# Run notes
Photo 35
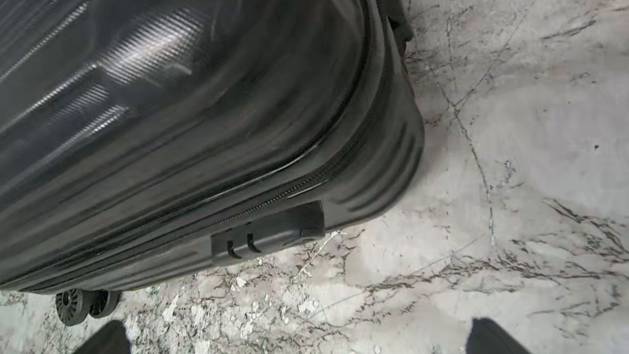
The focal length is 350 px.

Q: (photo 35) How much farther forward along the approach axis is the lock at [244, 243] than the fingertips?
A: 113 mm
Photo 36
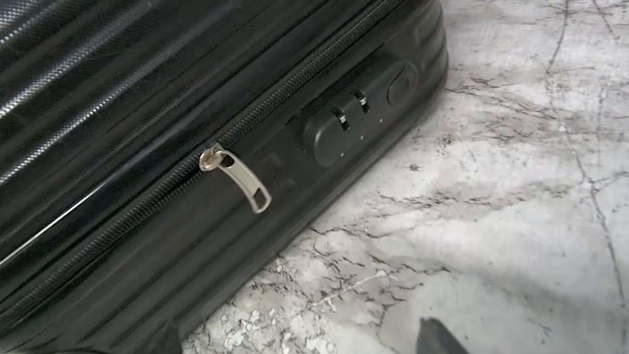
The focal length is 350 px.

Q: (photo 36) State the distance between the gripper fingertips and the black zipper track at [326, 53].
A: 125 mm
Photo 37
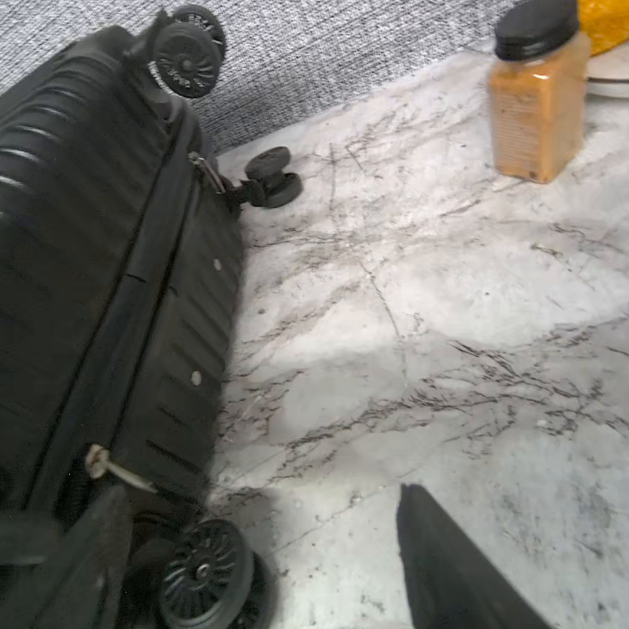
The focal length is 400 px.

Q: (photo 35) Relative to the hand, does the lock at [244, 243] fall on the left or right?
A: left
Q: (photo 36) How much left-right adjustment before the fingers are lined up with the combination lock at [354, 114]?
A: right: 30 mm
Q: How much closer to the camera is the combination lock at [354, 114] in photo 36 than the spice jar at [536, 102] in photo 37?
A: 43 mm
